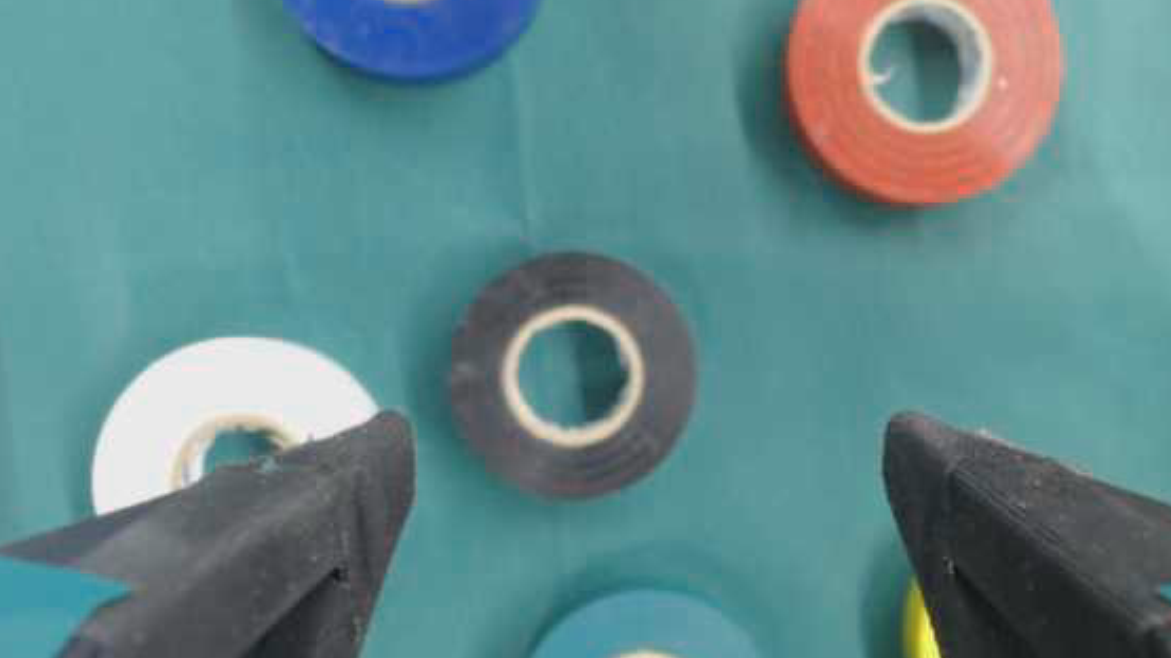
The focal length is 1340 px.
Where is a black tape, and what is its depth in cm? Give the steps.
Location: (558, 279)
Endpoints: (450, 375), (695, 375)
Span in pixels = 695 - 450 = 245 px
Physical span ≈ 6.7 cm
Depth = focal length × physical span / span in pixels = 1340 × 6.7 / 245 = 36.6 cm
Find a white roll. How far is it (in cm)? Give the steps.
Location: (277, 389)
Endpoints: (96, 447), (335, 364)
Span in pixels = √((335 - 96)² + (447 - 364)²) = 253 px
Physical span ≈ 6.7 cm
Depth = focal length × physical span / span in pixels = 1340 × 6.7 / 253 = 35.5 cm
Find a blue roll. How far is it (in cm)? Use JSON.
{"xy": [439, 30], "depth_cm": 36.0}
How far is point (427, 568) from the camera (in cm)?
38.2
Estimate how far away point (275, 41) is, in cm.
37.4
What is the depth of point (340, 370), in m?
0.36
